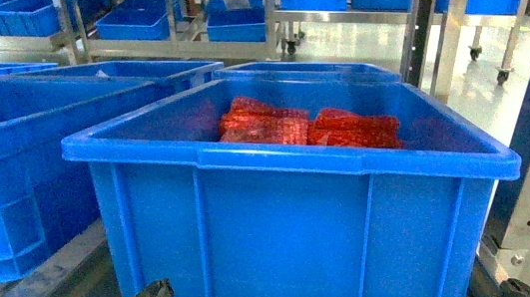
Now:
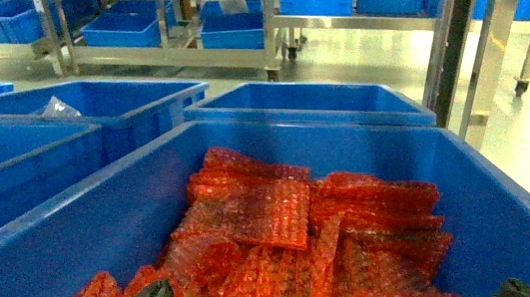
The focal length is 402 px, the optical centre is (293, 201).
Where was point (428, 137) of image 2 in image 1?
[394, 88]
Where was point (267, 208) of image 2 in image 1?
[279, 132]
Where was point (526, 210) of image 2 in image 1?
[435, 107]
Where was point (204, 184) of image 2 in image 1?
[232, 121]
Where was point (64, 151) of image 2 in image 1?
[134, 94]
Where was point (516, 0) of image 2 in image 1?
out of view
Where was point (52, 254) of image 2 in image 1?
[158, 129]
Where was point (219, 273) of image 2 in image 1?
hidden
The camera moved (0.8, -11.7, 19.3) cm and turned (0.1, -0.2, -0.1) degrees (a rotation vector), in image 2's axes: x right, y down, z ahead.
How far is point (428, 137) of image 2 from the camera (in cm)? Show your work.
Match in image 1: (394, 88)
Lens distortion: small
Corrected for the turn = (394, 88) rotated by (-0.1, 0.2, 0.1) degrees = (396, 89)
Disparity in y = 89 − 137 = -48 px
Pixels from centre = 89 − 201 = -112 px
Depth = (focal length × move down − pixels from centre × move ahead) ÷ disparity = (402 × (-11.7) − (-112) × 19.3) ÷ (-48) = (-4703.4 − (-2161.6)) ÷ (-48) = -2541.8 ÷ (-48) = 53.0 cm
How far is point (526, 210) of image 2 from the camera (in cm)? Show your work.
Match in image 1: (435, 107)
Lens distortion: small
Corrected for the turn = (435, 107) rotated by (-0.1, 0.2, 0.1) degrees = (437, 108)
Disparity in y = 108 − 210 = -102 px
Pixels from centre = 108 − 201 = -93 px
Depth = (focal length × move down − pixels from centre × move ahead) ÷ disparity = (402 × (-11.7) − (-93) × 19.3) ÷ (-102) = (-4703.4 − (-1794.9)) ÷ (-102) = -2908.5 ÷ (-102) = 28.5 cm
